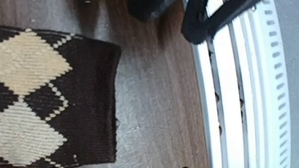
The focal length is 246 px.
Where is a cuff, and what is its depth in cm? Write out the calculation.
Pixel: (87, 96)
Endpoints: (82, 164), (92, 40)
Span in pixels = √((92 − 82)² + (164 − 40)²) = 124 px
True span ≈ 7.5 cm
Distance from the camera = focal length × true span / span in pixels = 246 × 7.5 / 124 = 14.9 cm
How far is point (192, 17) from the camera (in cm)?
14.7
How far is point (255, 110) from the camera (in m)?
0.200
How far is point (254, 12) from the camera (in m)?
0.209
